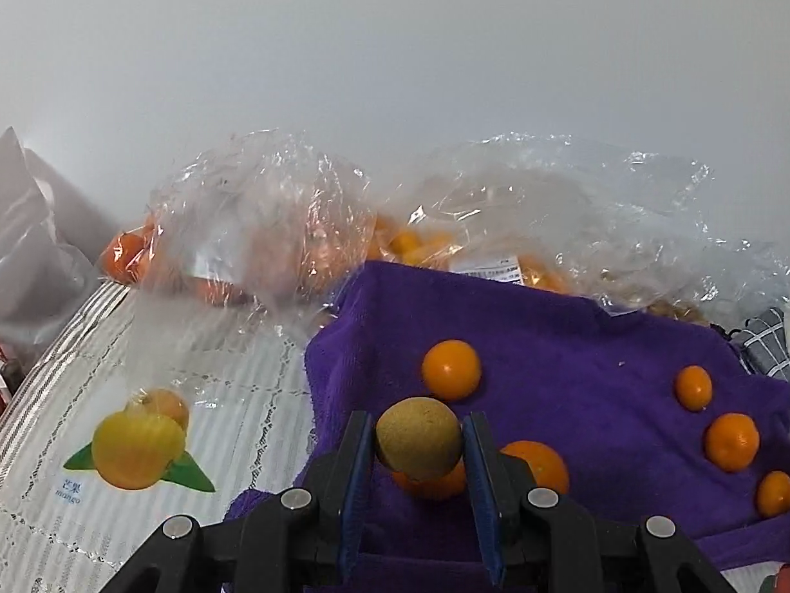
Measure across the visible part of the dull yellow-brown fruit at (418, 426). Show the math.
Physical span: about 2.5 cm
Edges: (417, 397), (420, 480)
Span in the image = sqrt((420 - 417)^2 + (480 - 397)^2) = 83 px
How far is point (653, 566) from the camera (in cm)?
5.1
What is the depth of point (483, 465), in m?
0.090
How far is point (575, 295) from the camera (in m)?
0.293
